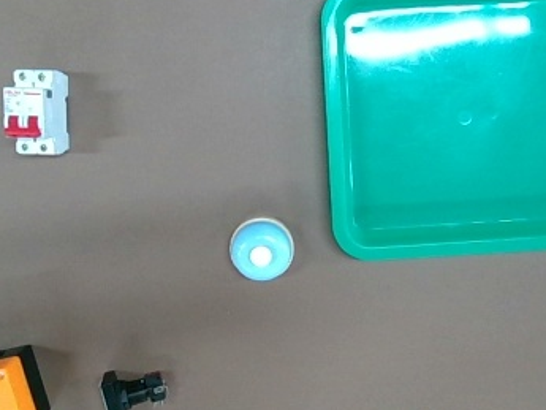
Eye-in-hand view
Between pixel 269,34 and pixel 92,24, how far is it, in cm? -> 17.2cm.
Pixel 92,24 is how far from the camera, in cm? -> 59.4cm.
Estimate the distance that separates pixel 409,95 and pixel 266,195. Report lengths in cm. -> 17.1cm.
how far apart pixel 135,79 and pixel 543,380
Report lengths in cm. -> 52.3cm.
Estimate the distance between the camera and pixel 409,95. Report lengths in cm. -> 59.8cm.
